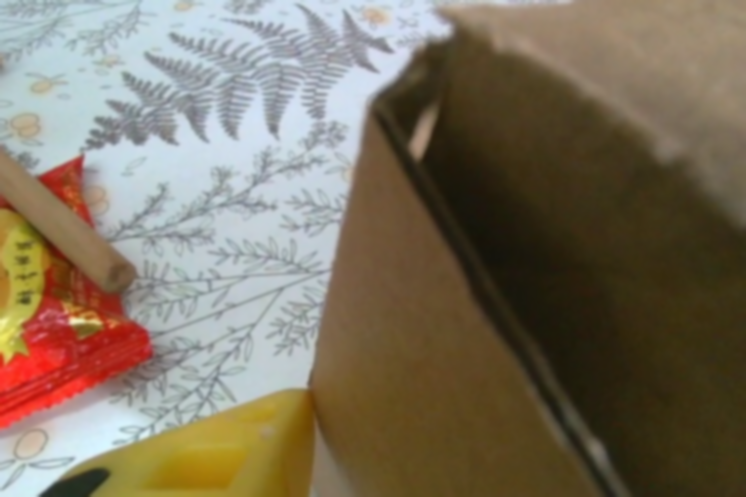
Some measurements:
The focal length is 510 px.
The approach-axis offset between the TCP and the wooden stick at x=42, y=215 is 8.2cm.
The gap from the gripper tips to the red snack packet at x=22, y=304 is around 11.8cm.
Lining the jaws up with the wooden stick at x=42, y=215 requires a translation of 11.6cm to the left and 0.1cm up.
